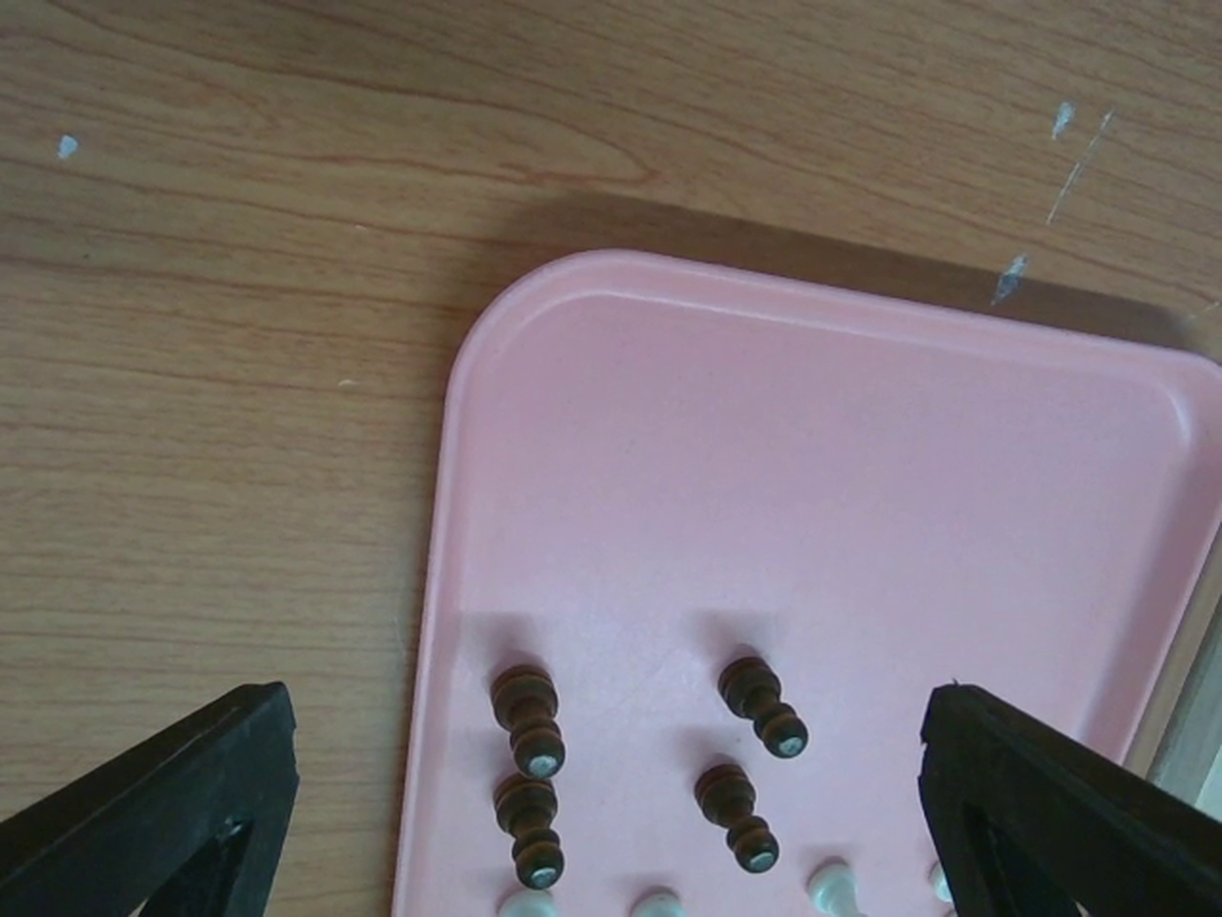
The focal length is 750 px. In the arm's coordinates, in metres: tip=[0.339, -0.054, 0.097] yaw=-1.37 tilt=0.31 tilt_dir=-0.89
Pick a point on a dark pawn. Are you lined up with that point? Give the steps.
Dark pawn: pixel (749, 686)
Where the gripper would land: (512, 514)
Offset right in the image ≈ 0.057 m
Offset up in the image ≈ -0.050 m
Image right, in the arm's axes = (cos(yaw), sin(yaw)) = (cos(-1.37), sin(-1.37)) = (0.199, -0.980)
Image up, in the arm's axes = (-sin(yaw), cos(yaw)) = (0.980, 0.199)
Move = offset right × image right + offset up × image up = 0.057 × (0.199, -0.980) + (-0.050) × (0.980, 0.199) = (-0.038, -0.066) m
New position = tip + move = (0.339, -0.054) + (-0.038, -0.066) = (0.301, -0.120) m
Length of the move = √((-0.038)² + (-0.066)²) = 0.076 m
Lined up (within 0.02 m)? 0.076 ≥ 0.02, so no
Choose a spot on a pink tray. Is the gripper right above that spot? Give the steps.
Pink tray: pixel (902, 497)
Where the gripper would land: (512, 514)
Offset right in the image ≈ 0.103 m
Offset up in the image ≈ -0.006 m (measured in the arm's xy plane; from this camera angle, the point appears above the landing spot)
Image right, in the arm's axes = (cos(yaw), sin(yaw)) = (cos(-1.37), sin(-1.37)) = (0.199, -0.980)
Image up, in the arm's axes = (-sin(yaw), cos(yaw)) = (0.980, 0.199)
Move = offset right × image right + offset up × image up = 0.103 × (0.199, -0.980) + (-0.006) × (0.980, 0.199) = (0.015, -0.102) m
New position = tip + move = (0.339, -0.054) + (0.015, -0.102) = (0.354, -0.156) m
Length of the move = √(0.015² + (-0.102)²) = 0.103 m
Lined up (within 0.02 m)? 0.103 ≥ 0.02, so no
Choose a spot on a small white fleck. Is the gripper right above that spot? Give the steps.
Small white fleck: pixel (1066, 109)
Where the gripper would land: (512, 514)
Offset right in the image ≈ 0.138 m
Offset up in the image ≈ 0.089 m
Image right, in the arm's axes = (cos(yaw), sin(yaw)) = (cos(-1.37), sin(-1.37)) = (0.199, -0.980)
Image up, in the arm's axes = (-sin(yaw), cos(yaw)) = (0.980, 0.199)
Move = offset right × image right + offset up × image up = 0.138 × (0.199, -0.980) + 0.089 × (0.980, 0.199) = (0.115, -0.118) m
New position = tip + move = (0.339, -0.054) + (0.115, -0.118) = (0.454, -0.172) m
Length of the move = √(0.115² + (-0.118)²) = 0.165 m
Lined up (within 0.02 m)? 0.165 ≥ 0.02, so no
